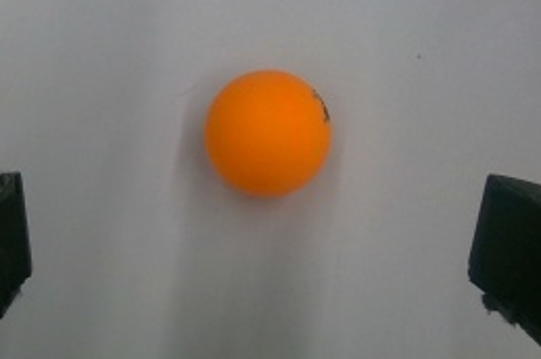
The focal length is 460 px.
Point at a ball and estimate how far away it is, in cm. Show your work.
Pixel: (268, 132)
Edges: (268, 69), (268, 197)
Size in the image = 197 - 69 = 128 px
True size ≈ 4.0 cm
Depth = focal length * true size / size in the image = 460 * 4.0 / 128 = 14.4 cm
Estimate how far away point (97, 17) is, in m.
0.194
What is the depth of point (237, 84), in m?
0.141
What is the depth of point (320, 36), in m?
0.180
